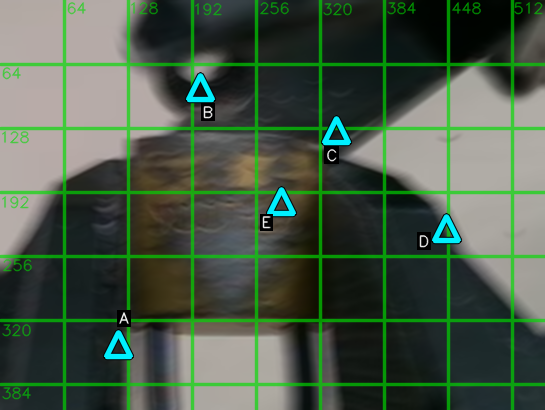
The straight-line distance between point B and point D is 2 in.
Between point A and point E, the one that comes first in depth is point A.
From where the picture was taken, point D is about 3 in away.
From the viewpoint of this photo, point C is 5 in away.
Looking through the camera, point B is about 4 in away.
